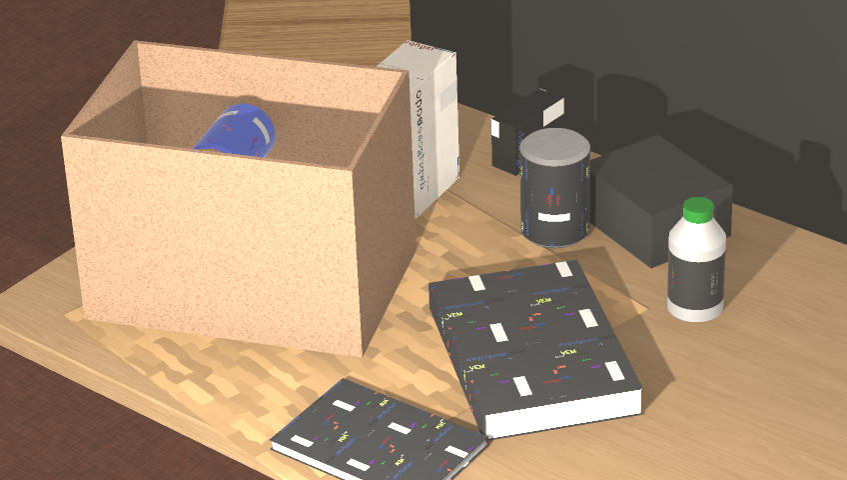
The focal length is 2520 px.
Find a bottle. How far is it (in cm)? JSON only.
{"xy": [696, 263], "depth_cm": 253.0}
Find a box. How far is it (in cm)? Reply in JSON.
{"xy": [651, 195], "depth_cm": 265.2}
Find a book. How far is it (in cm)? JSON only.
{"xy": [533, 350], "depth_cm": 248.0}
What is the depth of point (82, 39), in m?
4.771
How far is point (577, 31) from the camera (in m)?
2.945
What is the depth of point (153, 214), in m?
2.507
